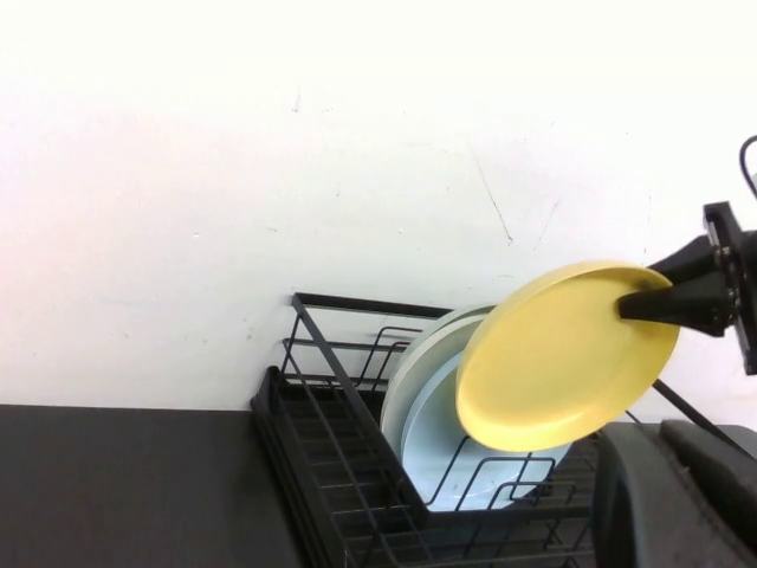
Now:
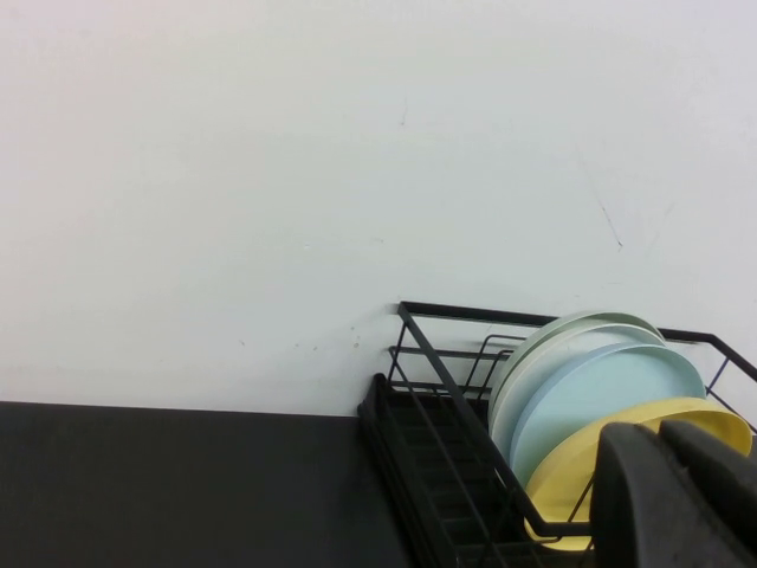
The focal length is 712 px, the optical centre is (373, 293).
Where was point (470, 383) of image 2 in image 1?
[364, 375]
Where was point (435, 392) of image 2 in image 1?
[330, 384]
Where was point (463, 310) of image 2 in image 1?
[358, 302]
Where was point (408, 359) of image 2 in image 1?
[302, 351]
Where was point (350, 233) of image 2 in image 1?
[242, 222]
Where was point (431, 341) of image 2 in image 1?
[324, 333]
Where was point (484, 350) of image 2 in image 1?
[378, 342]
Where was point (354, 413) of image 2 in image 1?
[247, 407]
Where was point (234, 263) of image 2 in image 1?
[116, 251]
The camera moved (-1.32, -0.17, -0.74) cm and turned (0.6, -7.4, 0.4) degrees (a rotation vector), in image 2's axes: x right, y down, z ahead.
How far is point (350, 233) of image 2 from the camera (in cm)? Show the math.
Same point in image 1: (242, 222)
Lens distortion: small
Corrected for the turn = (242, 222) rotated by (-0.6, 7.4, -0.4) degrees = (335, 231)
Parallax in x = 335 - 350 = -15 px
Pixels from centre = 335 - 373 = -38 px
Depth = (focal length · move right - pixels from centre · move ahead) / parallax = (712 · (-1.32) - (-38) · (-0.74)) / (-15) = (-939.84 - 28.12) / (-15) = -967.96 / (-15) = 64.5 cm
